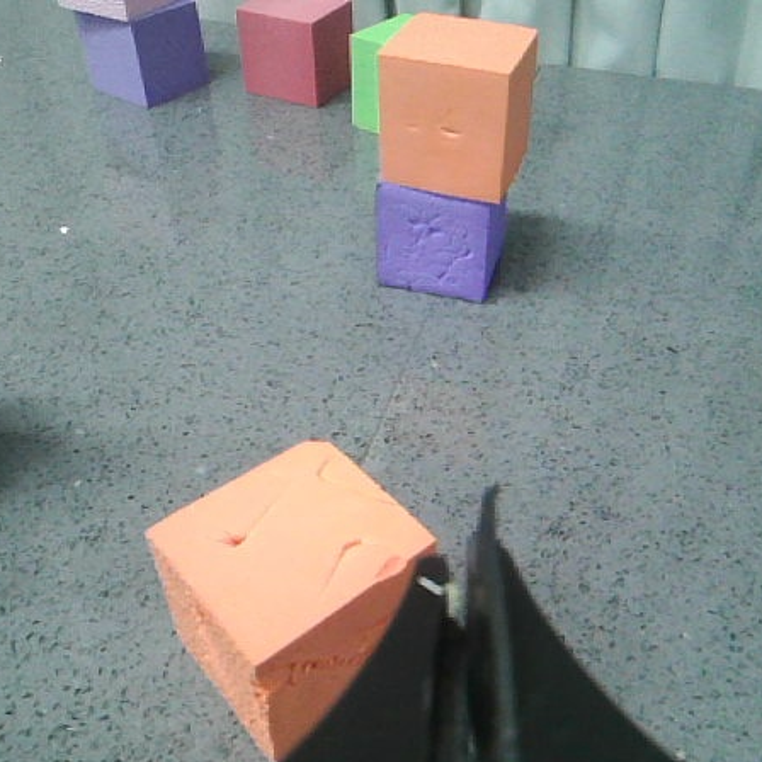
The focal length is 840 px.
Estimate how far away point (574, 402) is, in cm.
38.4
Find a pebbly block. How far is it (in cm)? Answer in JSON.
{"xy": [441, 242], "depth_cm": 42.1}
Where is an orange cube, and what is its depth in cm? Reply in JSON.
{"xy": [456, 75], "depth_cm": 36.5}
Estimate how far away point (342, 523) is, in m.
0.251
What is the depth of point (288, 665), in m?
0.225
